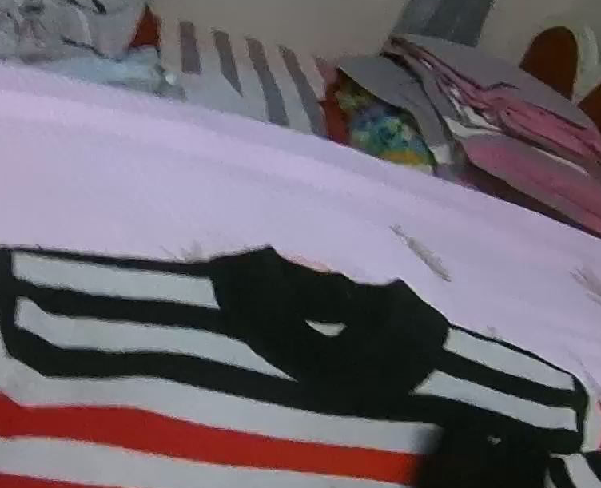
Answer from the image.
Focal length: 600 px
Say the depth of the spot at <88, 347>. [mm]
Approximately 268 millimeters.
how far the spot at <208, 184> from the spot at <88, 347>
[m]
Approximately 0.190 meters.
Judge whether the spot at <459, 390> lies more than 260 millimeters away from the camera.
Yes.
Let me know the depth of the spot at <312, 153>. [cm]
Approximately 54.2 centimeters.
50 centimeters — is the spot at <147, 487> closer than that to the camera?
Yes.
